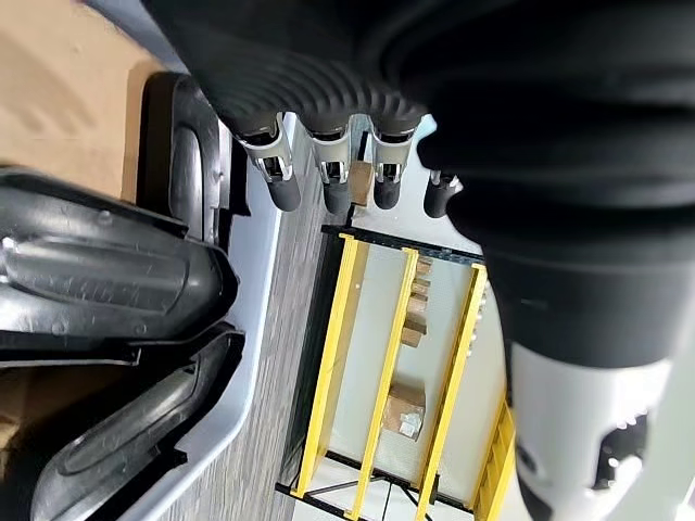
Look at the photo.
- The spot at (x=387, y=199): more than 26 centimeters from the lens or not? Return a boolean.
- False
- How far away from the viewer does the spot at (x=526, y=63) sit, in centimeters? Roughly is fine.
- Roughly 4 centimeters from the viewpoint.
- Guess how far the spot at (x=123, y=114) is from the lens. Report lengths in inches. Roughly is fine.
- The camera is 12 inches from the spot at (x=123, y=114).
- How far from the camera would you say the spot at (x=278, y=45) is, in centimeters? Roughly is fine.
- About 7 centimeters.
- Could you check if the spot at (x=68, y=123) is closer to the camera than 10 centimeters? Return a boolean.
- False
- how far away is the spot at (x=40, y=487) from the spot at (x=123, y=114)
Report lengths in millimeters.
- About 299 millimeters apart.
